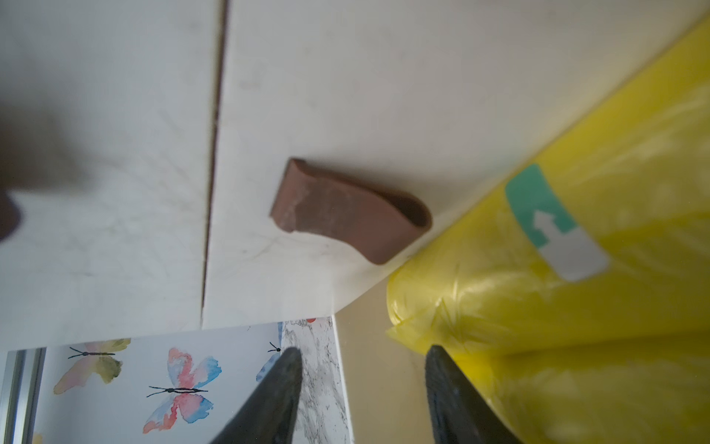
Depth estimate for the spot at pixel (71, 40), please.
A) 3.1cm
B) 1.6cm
A) 3.1cm
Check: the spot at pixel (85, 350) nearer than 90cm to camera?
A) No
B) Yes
B) Yes
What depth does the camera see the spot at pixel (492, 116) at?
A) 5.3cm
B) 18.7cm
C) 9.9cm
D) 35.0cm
A) 5.3cm
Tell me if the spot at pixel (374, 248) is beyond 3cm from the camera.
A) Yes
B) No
A) Yes
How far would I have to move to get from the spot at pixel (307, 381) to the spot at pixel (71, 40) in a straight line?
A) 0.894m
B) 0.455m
B) 0.455m
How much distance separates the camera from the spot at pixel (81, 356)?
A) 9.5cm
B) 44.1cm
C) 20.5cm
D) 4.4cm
B) 44.1cm
